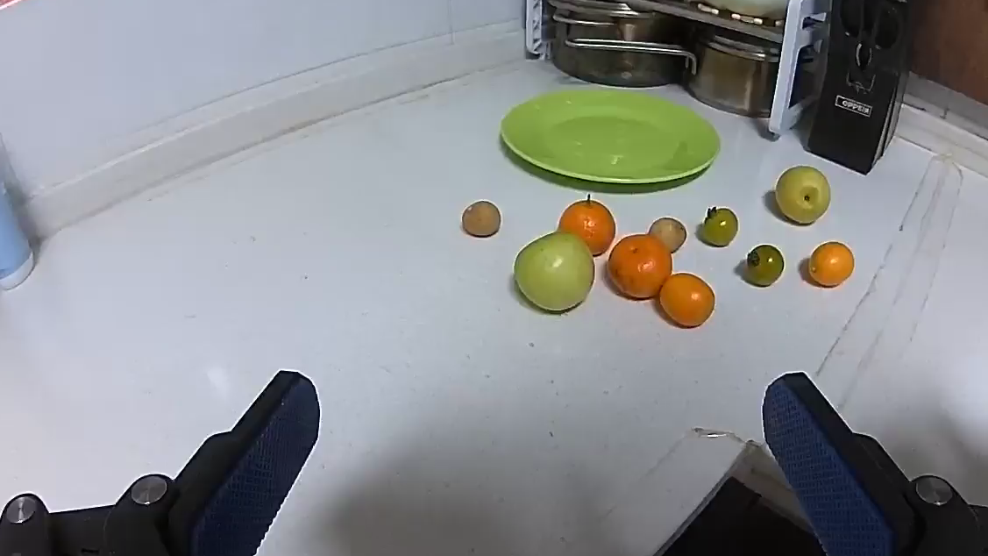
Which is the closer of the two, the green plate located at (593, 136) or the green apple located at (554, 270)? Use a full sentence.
The green plate located at (593, 136) and the green apple located at (554, 270) differ in depth, and the closer of them is the green apple.
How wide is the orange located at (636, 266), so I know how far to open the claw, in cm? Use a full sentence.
Measured across, the orange located at (636, 266) comes to 4 centimetres.
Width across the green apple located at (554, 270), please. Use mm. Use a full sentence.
The estimated width of the green apple located at (554, 270) is 49 millimetres.
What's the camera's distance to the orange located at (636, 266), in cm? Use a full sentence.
The orange located at (636, 266) lies at roughly 34 centimetres from the camera.
